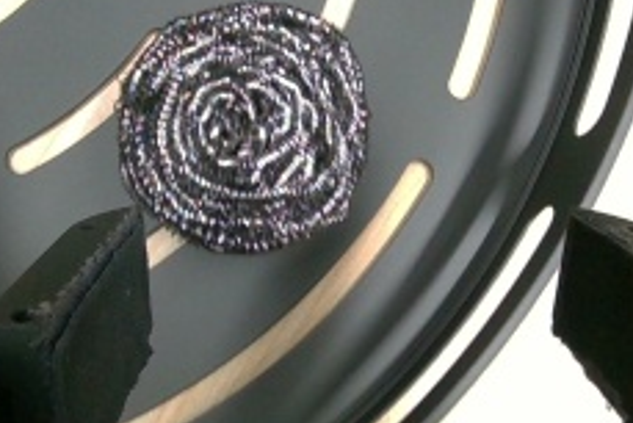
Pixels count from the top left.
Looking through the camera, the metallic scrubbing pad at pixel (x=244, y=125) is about 13 centimetres away.
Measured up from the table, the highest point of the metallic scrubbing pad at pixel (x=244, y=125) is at 4 centimetres.
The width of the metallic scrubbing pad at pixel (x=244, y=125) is 5 centimetres.
